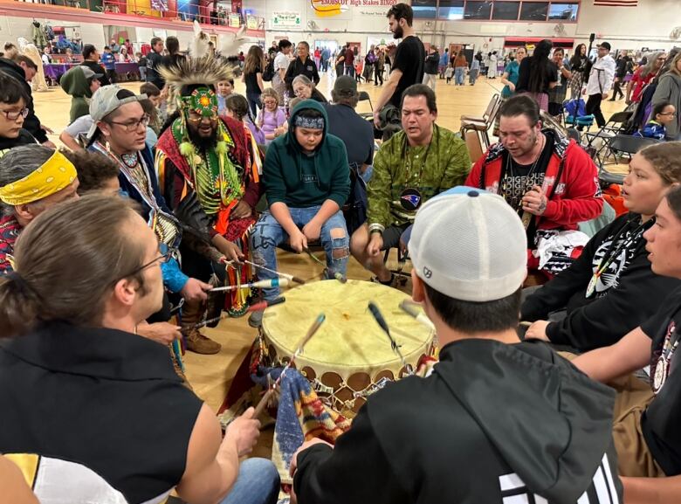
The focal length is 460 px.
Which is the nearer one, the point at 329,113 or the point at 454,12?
the point at 329,113

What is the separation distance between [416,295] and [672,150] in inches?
61.0

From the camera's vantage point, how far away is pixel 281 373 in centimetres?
183

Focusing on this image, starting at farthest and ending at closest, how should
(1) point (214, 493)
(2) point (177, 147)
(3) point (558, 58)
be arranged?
(3) point (558, 58)
(2) point (177, 147)
(1) point (214, 493)

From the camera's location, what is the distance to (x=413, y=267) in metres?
1.02

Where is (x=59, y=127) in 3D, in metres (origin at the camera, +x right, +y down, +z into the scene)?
(-5.04, -2.23, 8.23)

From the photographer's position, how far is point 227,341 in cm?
283

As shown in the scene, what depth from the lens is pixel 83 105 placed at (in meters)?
4.99

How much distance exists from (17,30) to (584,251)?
57.7 feet

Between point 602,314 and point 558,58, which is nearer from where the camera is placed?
point 602,314

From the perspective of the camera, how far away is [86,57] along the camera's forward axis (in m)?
6.37

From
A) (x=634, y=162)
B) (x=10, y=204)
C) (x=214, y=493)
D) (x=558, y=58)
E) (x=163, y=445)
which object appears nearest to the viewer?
(x=163, y=445)

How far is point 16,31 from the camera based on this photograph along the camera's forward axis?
14008mm

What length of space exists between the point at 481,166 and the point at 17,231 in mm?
2464

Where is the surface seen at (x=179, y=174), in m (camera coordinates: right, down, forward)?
(-0.96, -0.46, 2.74)

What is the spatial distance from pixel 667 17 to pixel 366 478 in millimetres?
27074

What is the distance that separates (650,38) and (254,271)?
2541cm

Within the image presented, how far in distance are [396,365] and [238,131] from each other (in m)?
1.92

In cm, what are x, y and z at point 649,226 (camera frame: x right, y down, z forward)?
(123, -10, 183)

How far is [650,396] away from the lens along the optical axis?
4.85 ft

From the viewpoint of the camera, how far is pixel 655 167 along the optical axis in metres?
1.90

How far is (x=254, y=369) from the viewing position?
2197mm
